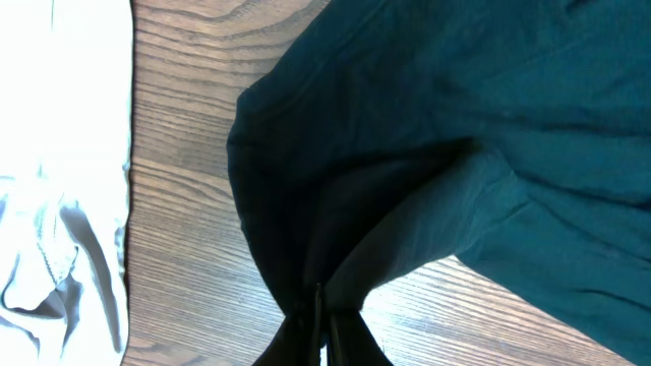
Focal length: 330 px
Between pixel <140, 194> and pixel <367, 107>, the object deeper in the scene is pixel <140, 194>.
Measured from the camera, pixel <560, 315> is 9 in away.
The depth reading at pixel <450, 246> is 8 in.
